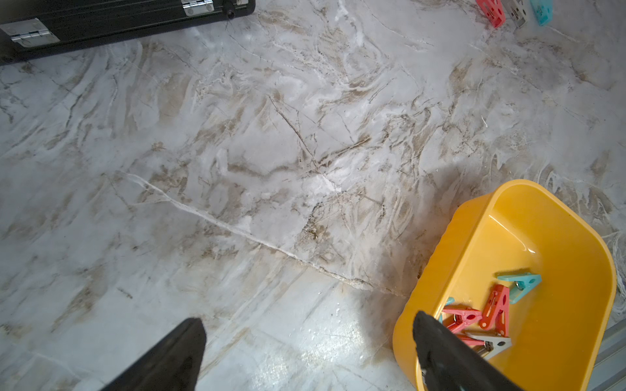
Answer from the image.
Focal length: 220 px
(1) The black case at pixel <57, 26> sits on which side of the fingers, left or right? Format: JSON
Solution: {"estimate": "left"}
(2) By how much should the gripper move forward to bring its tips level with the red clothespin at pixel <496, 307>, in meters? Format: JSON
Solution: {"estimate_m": 0.119}
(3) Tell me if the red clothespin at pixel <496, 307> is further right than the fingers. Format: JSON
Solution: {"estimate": true}
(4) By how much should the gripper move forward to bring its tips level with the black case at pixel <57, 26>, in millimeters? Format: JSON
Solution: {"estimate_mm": 201}
